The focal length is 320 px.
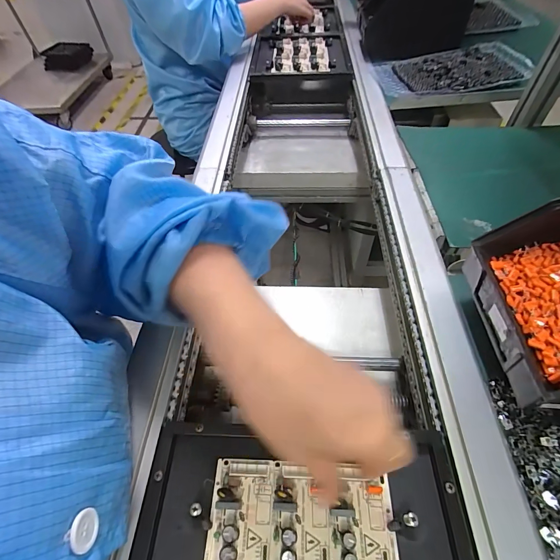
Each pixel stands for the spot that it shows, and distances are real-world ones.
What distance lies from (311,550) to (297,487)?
0.129ft

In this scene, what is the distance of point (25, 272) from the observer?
0.681 feet

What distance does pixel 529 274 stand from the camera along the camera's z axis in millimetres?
276

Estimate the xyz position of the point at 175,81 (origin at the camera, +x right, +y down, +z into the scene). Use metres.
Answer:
(-0.284, -0.539, 0.873)

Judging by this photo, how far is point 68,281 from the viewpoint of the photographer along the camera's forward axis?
0.786 ft

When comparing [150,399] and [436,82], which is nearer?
[150,399]

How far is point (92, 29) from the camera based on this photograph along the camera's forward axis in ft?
6.604

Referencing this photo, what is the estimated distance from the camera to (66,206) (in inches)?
8.80

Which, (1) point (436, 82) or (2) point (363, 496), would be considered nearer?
(2) point (363, 496)

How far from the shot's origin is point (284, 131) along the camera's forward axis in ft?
2.464

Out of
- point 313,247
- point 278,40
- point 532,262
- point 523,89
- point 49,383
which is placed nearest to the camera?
point 49,383

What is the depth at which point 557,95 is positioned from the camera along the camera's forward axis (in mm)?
517

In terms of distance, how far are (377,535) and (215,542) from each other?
117 mm

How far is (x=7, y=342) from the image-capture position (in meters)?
0.178

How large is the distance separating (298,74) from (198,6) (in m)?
0.246

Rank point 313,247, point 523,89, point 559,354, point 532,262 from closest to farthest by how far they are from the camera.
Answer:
point 559,354, point 532,262, point 523,89, point 313,247

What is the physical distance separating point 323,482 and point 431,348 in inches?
6.86

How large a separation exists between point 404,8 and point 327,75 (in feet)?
0.619

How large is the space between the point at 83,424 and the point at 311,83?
3.071ft

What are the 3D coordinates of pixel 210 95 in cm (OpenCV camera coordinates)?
(-19.5, -51.5, 89.6)

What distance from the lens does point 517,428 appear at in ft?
0.867

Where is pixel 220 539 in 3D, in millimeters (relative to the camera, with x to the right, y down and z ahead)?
(-44, 189, 234)

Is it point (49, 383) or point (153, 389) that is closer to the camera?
point (49, 383)
